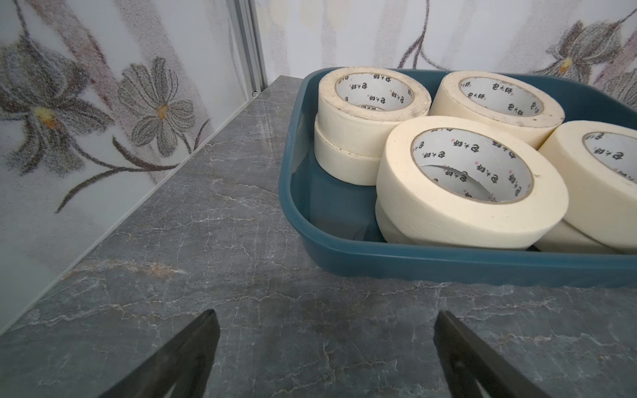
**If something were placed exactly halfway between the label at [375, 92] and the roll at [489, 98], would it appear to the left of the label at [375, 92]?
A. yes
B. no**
B

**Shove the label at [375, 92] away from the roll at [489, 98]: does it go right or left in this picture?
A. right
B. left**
B

